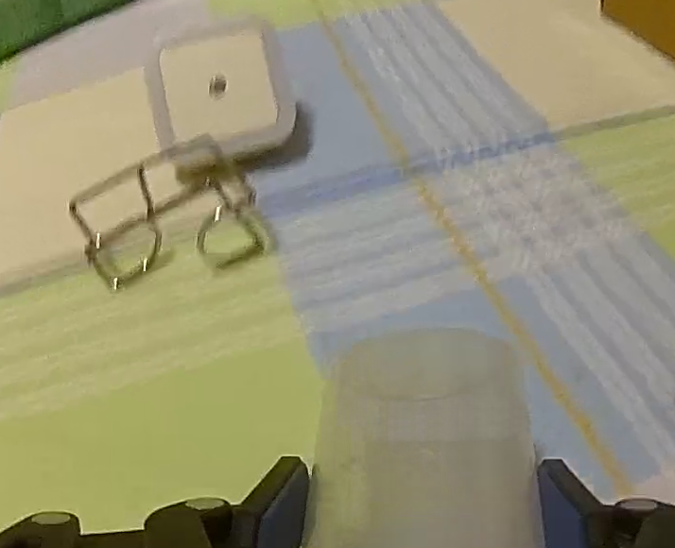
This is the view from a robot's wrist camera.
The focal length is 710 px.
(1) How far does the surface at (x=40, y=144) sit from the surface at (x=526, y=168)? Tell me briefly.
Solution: roughly 10.4 inches
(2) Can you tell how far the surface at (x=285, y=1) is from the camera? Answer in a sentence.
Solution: It's roughly 18.5 inches from the lens.
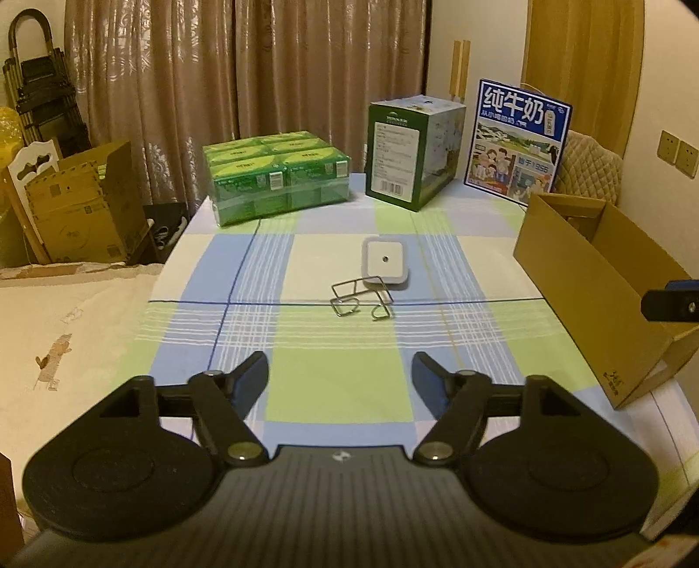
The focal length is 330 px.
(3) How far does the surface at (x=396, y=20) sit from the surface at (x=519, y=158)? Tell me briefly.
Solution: roughly 41.6 inches
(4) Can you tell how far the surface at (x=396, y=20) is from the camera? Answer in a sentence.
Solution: It's roughly 45.1 inches from the lens.
